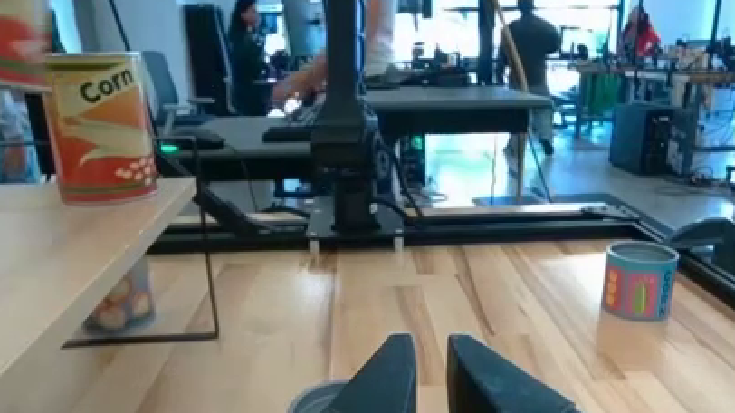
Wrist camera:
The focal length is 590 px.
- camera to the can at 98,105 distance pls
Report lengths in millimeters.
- Roughly 383 mm.
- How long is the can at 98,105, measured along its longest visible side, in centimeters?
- My estimate is 9.6 cm.
